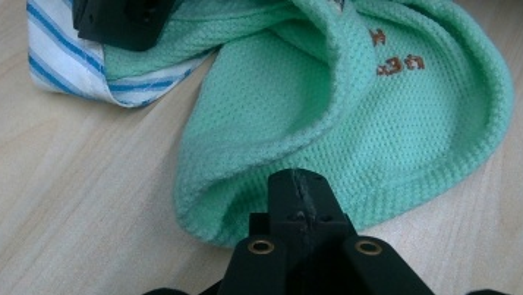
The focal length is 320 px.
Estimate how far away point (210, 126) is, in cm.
11.7
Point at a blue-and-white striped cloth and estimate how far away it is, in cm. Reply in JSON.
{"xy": [66, 57], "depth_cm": 11.0}
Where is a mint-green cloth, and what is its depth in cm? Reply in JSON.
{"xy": [356, 91], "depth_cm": 12.2}
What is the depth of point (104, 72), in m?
0.114
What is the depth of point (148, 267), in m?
0.105
